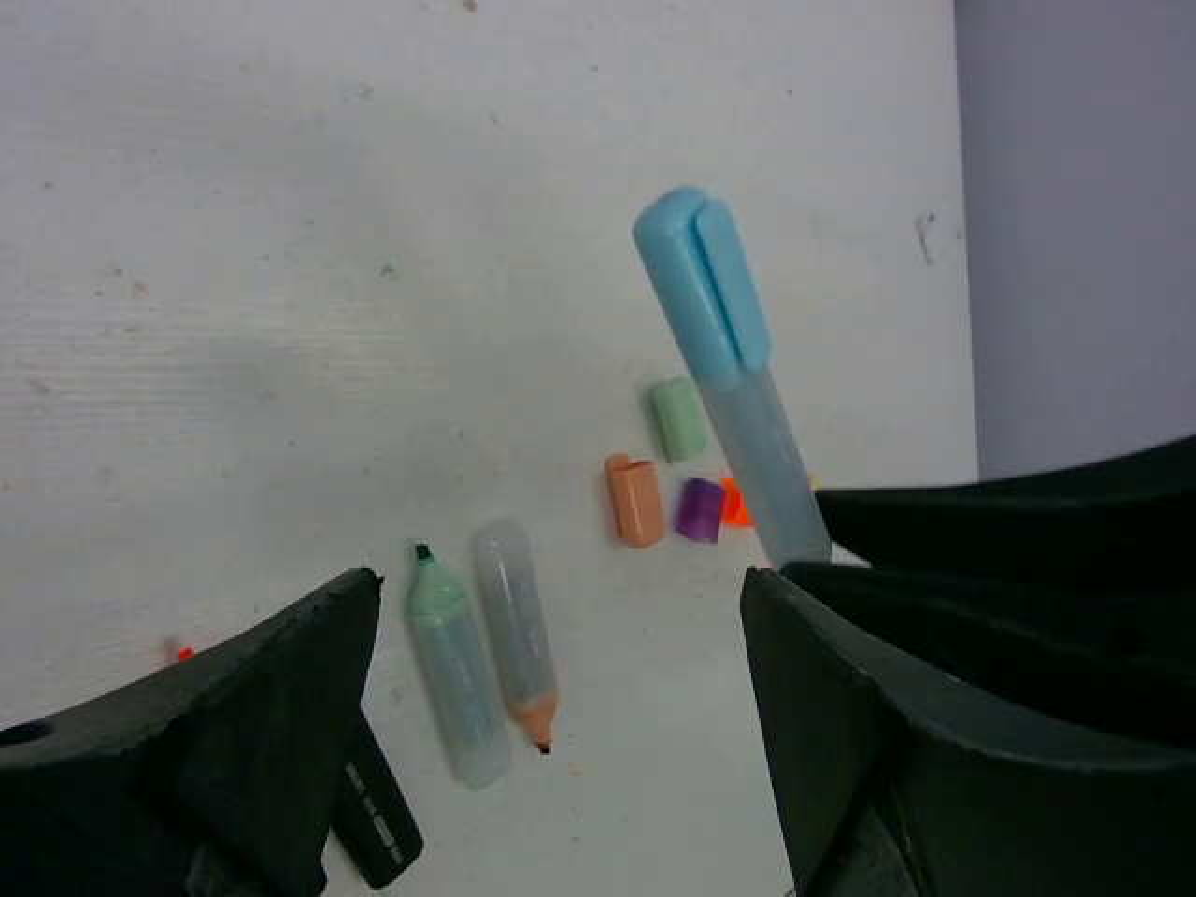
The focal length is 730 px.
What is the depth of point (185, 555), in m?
0.23
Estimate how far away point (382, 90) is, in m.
0.28
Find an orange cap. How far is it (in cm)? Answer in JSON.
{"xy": [628, 477], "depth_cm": 34.5}
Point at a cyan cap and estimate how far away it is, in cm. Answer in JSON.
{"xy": [686, 242], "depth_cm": 15.9}
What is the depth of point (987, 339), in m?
0.71
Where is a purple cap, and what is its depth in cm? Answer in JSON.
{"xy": [699, 518], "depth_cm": 38.6}
